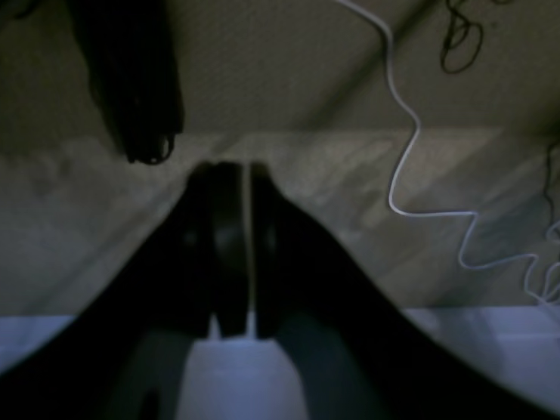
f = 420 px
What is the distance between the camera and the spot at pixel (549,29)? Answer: 68.5 cm
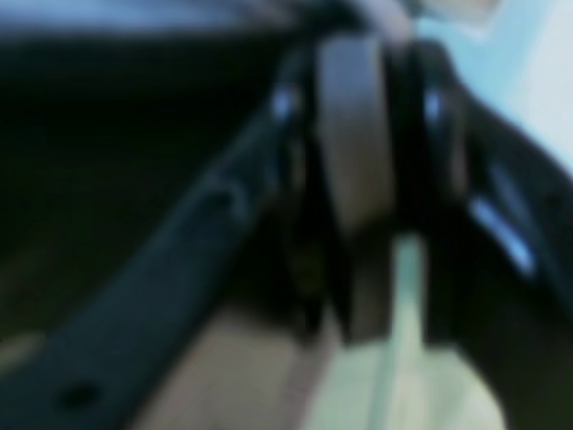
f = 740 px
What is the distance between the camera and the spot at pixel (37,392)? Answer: 6.3 cm
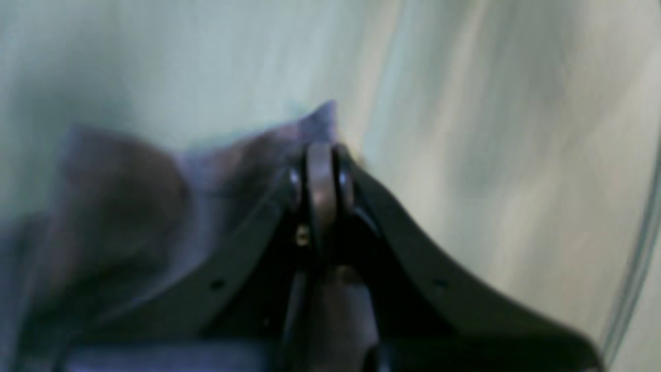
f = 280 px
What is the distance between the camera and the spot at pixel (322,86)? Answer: 13.0 cm
